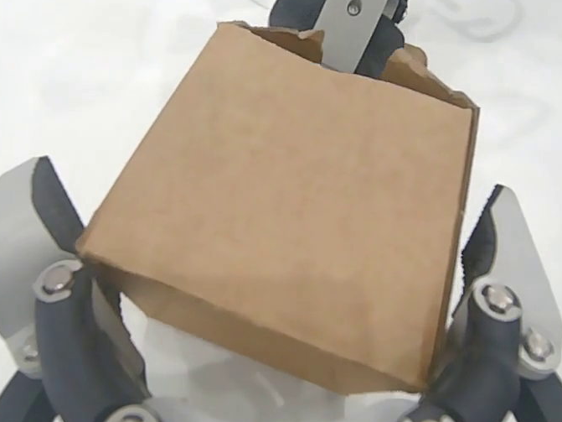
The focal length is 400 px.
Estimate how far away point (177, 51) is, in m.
0.221
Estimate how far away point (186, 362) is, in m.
0.146
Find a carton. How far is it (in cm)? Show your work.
Location: (294, 224)
Endpoints: (149, 129), (457, 253)
Apparent span = sqrt((457 - 149)**2 + (253 - 129)**2) = 332 px
Real span ~ 8.0 cm
Depth = focal length * real span / apparent span = 400 * 8.0 / 332 = 9.6 cm
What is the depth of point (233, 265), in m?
0.083
